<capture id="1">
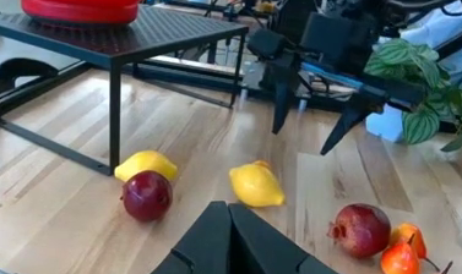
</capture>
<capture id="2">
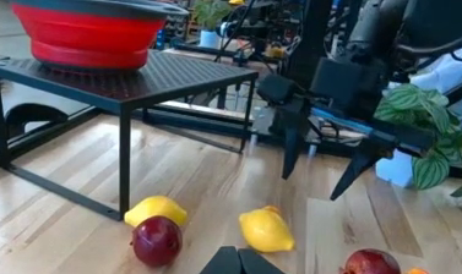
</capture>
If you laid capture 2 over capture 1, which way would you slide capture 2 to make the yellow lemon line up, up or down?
up
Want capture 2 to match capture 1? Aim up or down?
down
